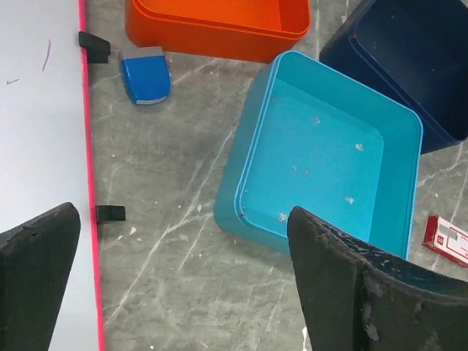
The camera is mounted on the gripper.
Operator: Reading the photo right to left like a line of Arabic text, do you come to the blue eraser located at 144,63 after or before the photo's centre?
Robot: after
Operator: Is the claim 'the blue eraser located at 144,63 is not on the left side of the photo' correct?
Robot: no
